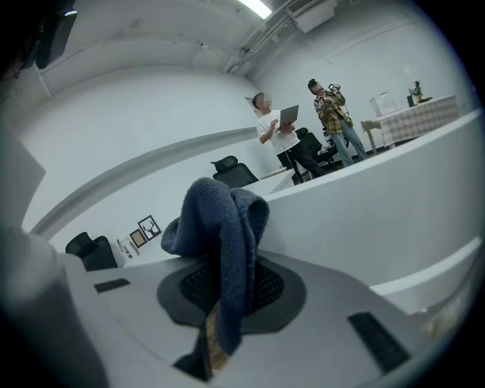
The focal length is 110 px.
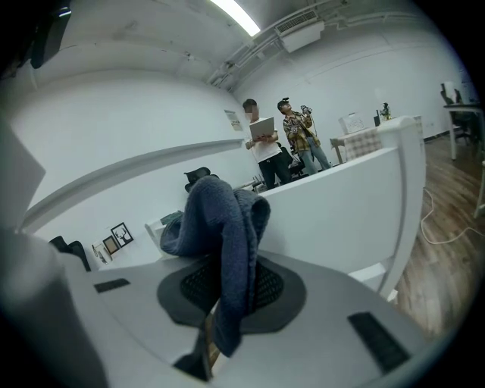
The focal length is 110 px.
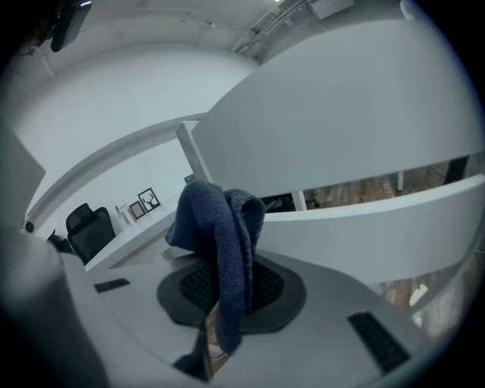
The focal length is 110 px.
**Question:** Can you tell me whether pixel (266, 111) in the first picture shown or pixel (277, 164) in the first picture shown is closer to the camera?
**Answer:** pixel (266, 111) in the first picture shown

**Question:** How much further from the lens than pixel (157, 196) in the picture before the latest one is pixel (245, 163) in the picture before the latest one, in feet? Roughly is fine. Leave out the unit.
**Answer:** 4

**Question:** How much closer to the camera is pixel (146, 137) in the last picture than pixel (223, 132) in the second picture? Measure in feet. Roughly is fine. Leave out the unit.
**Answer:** 3

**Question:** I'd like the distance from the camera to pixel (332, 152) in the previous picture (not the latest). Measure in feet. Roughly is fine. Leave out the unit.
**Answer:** 6

